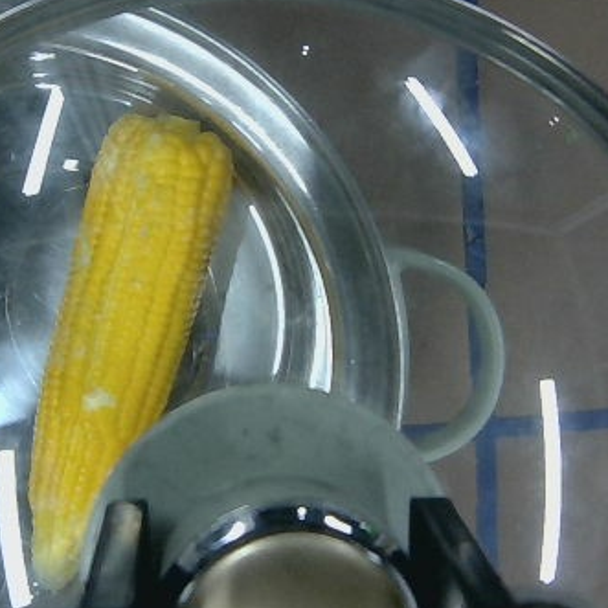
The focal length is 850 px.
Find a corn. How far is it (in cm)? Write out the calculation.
Location: (127, 331)
Endpoints: (53, 334), (178, 371)
Apparent size = √((178 − 53)² + (371 − 334)²) = 130 px
True size ≈ 4.7 cm
Depth = focal length × true size / apparent size = 850 × 4.7 / 130 = 30.7 cm
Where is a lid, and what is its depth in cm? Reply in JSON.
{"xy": [544, 256], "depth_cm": 39.8}
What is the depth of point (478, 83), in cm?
39.0
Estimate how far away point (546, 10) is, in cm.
38.8
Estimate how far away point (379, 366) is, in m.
0.281
